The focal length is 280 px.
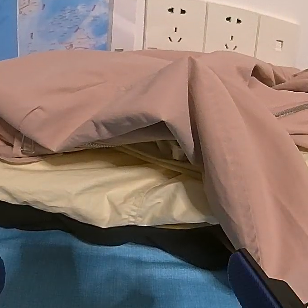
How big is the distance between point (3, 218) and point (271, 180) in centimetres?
27.9

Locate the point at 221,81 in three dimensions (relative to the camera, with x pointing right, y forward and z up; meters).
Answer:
(0.051, 0.199, 0.054)

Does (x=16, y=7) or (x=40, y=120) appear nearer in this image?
(x=40, y=120)

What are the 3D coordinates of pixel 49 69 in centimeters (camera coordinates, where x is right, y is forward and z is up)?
(-9.1, 22.8, 7.7)

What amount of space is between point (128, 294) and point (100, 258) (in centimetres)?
5.0

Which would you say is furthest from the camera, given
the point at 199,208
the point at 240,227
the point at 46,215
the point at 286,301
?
the point at 46,215

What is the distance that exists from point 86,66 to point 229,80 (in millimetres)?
124

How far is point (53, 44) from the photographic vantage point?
34.1cm

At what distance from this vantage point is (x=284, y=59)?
1.171ft

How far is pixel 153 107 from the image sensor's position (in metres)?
0.179

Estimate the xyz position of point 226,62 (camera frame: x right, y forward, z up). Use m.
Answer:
(0.067, 0.237, 0.083)

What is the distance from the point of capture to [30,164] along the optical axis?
0.770 ft

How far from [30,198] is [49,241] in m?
0.068

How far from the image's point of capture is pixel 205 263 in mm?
263

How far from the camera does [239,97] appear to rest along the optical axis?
0.662 ft

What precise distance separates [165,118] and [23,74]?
137 millimetres

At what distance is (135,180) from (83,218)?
6.0 centimetres

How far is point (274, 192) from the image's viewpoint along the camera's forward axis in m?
0.182

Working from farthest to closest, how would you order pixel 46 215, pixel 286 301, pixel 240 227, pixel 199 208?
pixel 46 215
pixel 199 208
pixel 240 227
pixel 286 301

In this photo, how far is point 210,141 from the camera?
0.579ft

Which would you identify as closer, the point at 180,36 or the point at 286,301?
the point at 286,301

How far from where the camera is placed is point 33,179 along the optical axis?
230 mm

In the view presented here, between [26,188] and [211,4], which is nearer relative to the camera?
[26,188]
